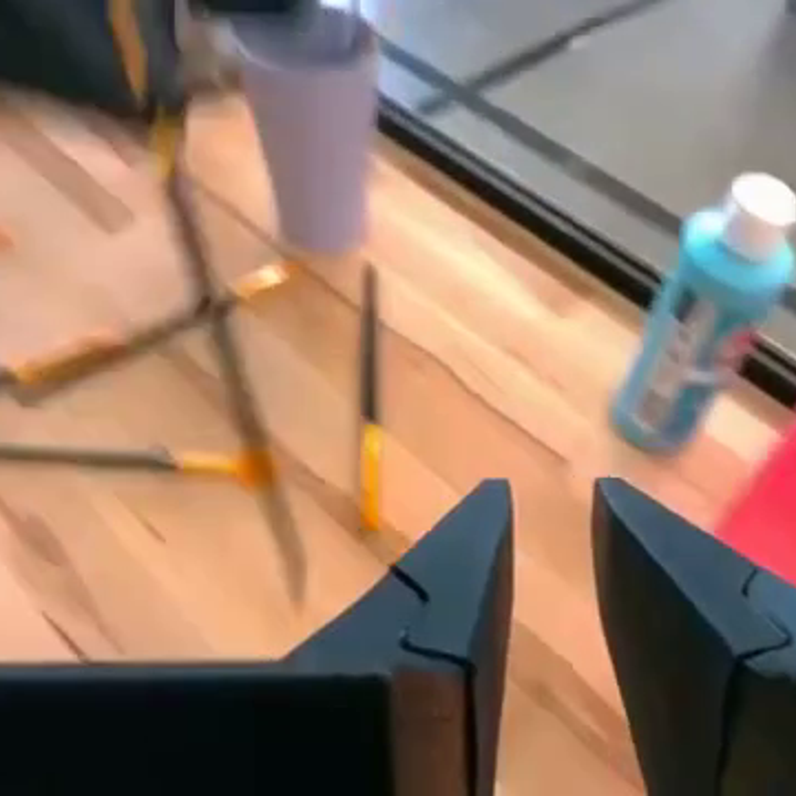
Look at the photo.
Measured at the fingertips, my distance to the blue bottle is 22.4cm.
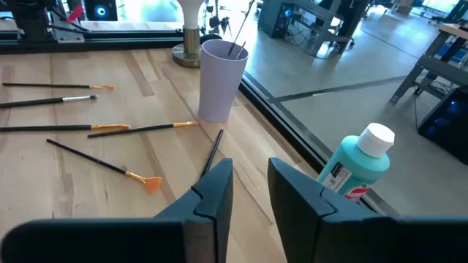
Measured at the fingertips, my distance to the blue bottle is 16.6cm.
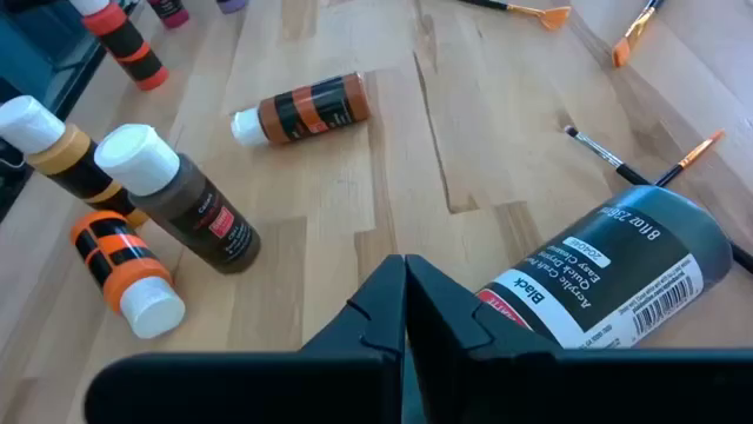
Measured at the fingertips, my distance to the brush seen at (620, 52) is 24.6cm.
